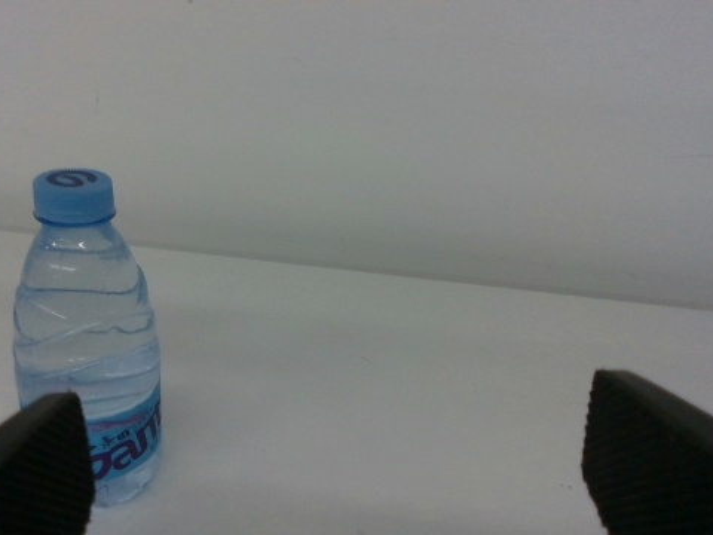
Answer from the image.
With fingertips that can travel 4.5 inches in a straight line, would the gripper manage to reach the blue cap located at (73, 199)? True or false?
false
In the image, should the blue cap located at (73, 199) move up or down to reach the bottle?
down
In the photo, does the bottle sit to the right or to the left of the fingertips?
left
